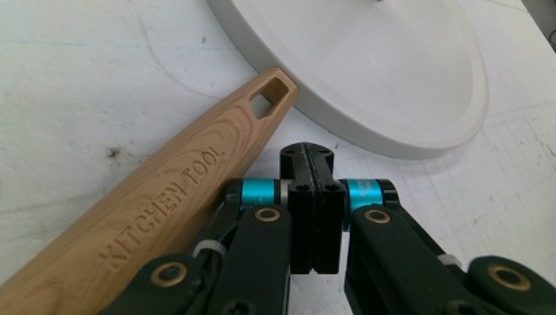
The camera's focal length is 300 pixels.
Question: the depth at the spot at <136, 129>?
Answer: 3.7 inches

Question: From the camera, how far is the wooden kitchen tool handle @ <171, 190>?
Answer: 3.0 inches

Question: From the camera's viewpoint, is the spot at <96, 281> closer in than the spot at <454, 241>?
Answer: yes

Question: camera to the spot at <235, 197> distance pls
Answer: 2.9 inches

Question: Depth estimate for the spot at <19, 217>, please.
Answer: 2.9 inches

